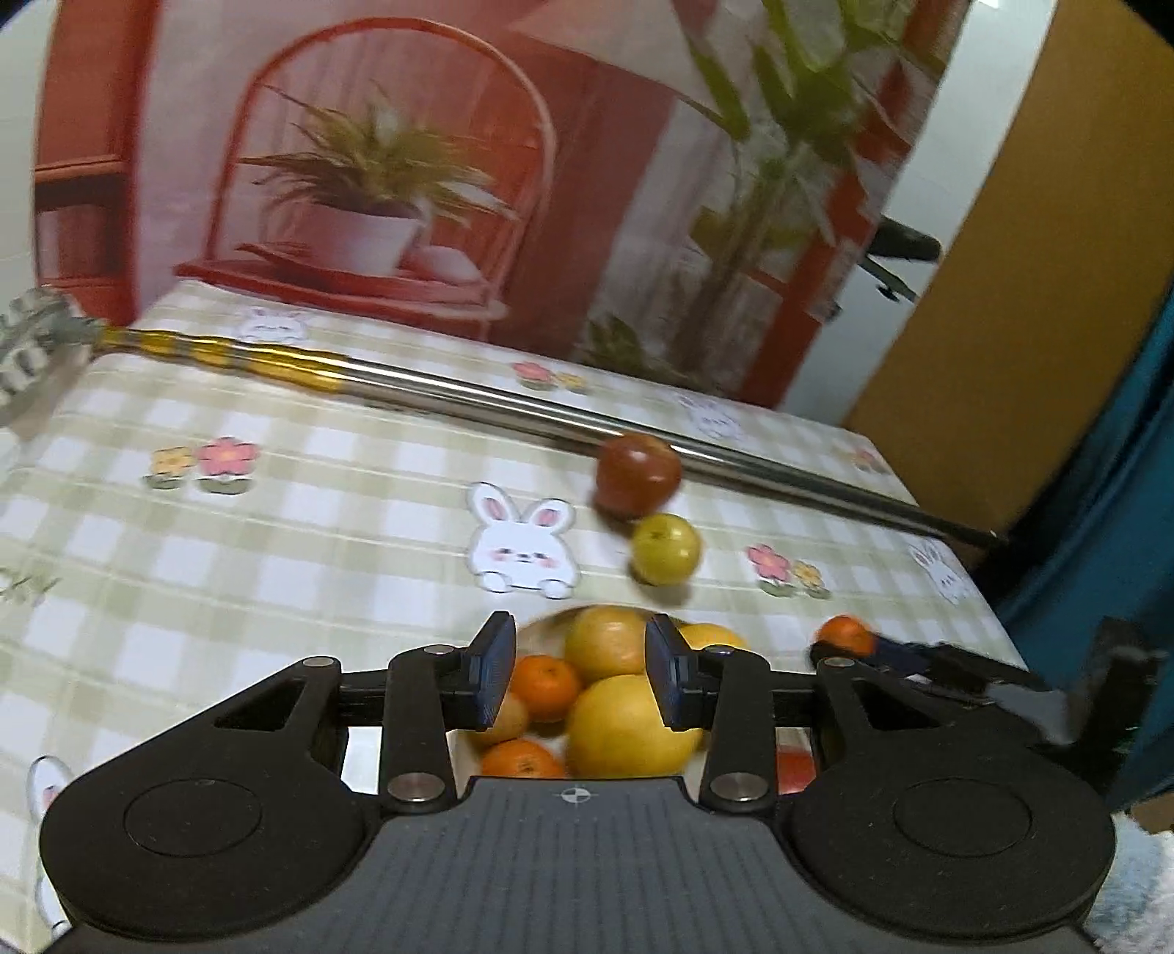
**Scanning this photo from top to bottom, which do you reach first, the small fruit at x=548, y=687 or the apple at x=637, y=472?**
the apple

**If the small fruit at x=548, y=687 were moved to exactly where the apple is, would it look bigger in the photo?**
no

**In the OpenGL convention, where the camera looks down the negative z axis, which object has a z value nearer to zero, the apple or the small fruit at x=548, y=687?**
the small fruit

**If you pan a magnifier downward starting at the photo's top edge, which of the apple or the small fruit at x=548, y=687 does it pass over first?**
the apple

